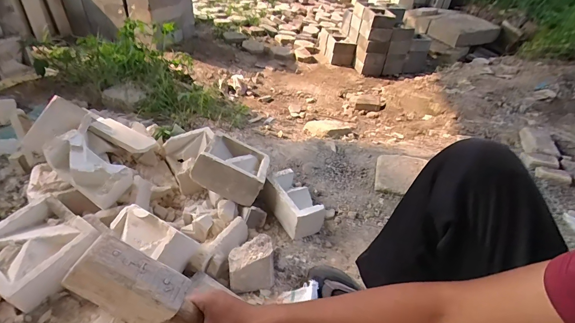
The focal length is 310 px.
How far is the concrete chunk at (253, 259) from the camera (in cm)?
76.1
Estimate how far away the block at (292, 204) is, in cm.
95.8
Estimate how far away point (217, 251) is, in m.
0.78
